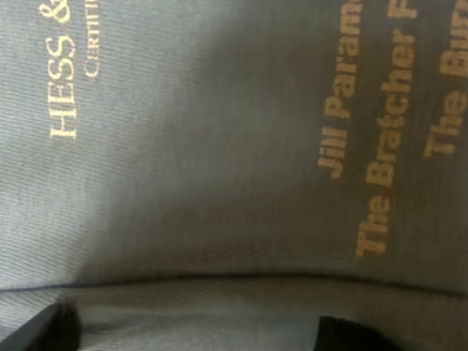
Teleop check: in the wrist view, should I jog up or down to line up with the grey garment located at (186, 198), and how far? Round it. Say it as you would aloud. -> one inch up
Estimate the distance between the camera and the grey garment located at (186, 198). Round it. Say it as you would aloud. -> four inches
